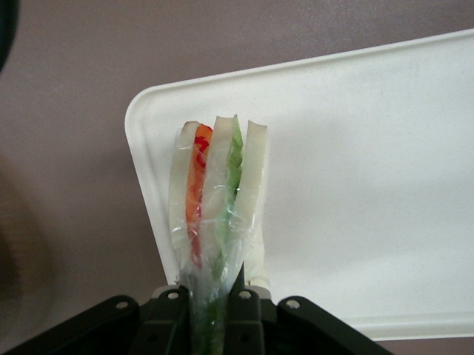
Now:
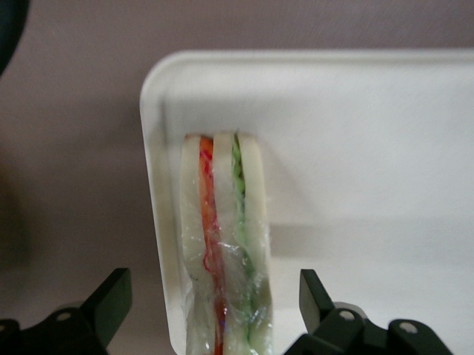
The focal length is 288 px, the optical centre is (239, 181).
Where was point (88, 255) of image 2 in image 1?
[102, 264]
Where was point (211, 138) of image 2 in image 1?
moved
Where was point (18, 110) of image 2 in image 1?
[37, 155]
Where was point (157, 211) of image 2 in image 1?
[151, 213]
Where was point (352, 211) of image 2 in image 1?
[300, 188]
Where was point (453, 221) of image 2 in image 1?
[376, 182]
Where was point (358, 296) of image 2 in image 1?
[322, 258]
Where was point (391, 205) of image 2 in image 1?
[327, 178]
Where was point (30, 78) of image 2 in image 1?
[44, 129]
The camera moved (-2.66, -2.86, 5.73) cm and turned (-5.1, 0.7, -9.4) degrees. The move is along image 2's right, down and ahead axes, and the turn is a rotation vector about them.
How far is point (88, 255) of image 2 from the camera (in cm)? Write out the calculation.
Match in image 1: (102, 264)
Lens distortion: small
With the camera's turn undone = (102, 264) rotated by (5.1, -0.7, 9.4) degrees = (91, 214)
Parallax in y = 214 - 255 = -41 px
Pixels from centre = 214 - 181 = 33 px
Depth = (focal length × move down - pixels from centre × move ahead) / parallax = (288 × (-2.86) - 33 × 5.73) / (-41) = (-823.68 - 189.09) / (-41) = -1012.77 / (-41) = 24.7 cm
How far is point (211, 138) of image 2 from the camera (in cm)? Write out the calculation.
Match in image 1: it moved, so can't triangulate
Estimated depth ≈ 18.4 cm
